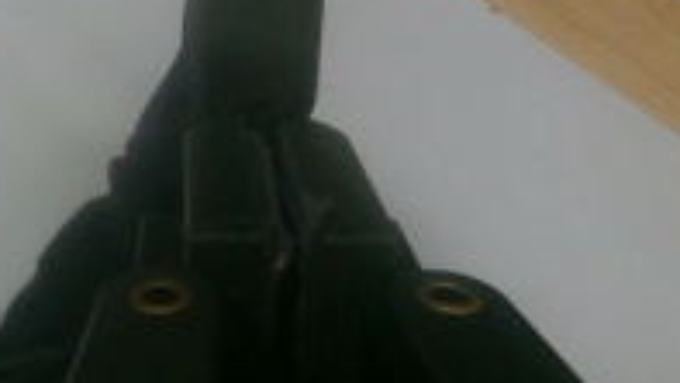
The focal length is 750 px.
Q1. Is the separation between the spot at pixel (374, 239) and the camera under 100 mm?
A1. yes

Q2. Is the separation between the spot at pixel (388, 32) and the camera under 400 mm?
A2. yes

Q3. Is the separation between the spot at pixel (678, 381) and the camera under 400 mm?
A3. yes

